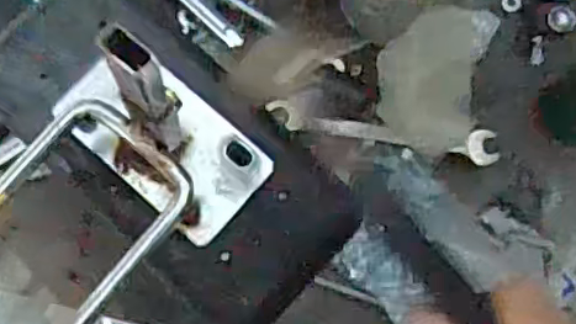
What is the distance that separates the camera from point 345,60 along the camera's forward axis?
0.538 meters

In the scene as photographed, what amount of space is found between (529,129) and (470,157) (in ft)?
0.198

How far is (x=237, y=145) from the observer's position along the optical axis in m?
0.392

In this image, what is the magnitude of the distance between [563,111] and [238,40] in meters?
0.250

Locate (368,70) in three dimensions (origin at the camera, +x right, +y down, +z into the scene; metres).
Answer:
(0.059, -0.068, 0.536)

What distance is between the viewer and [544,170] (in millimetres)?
543

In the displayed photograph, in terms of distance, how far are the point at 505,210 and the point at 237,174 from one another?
9.26 inches

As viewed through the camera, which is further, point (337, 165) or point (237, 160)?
point (337, 165)

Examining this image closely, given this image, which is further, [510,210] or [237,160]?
[510,210]

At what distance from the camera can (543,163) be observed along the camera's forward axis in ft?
1.785

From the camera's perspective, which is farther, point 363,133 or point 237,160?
point 363,133

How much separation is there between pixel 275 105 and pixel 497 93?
171 millimetres

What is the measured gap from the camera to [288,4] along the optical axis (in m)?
0.547

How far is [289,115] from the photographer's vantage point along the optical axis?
522 millimetres

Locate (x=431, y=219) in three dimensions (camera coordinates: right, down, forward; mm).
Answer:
(99, 40, 509)

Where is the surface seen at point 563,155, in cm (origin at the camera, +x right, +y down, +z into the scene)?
(20.3, -0.5, 54.5)

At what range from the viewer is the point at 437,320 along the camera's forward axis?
28.5cm

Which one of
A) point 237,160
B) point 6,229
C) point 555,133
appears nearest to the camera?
point 237,160

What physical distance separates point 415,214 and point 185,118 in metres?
0.198

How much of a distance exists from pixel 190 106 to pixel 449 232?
0.719ft

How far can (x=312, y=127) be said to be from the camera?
1.719 feet

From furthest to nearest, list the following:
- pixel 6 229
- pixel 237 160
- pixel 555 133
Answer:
1. pixel 555 133
2. pixel 6 229
3. pixel 237 160

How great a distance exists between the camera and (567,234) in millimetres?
537
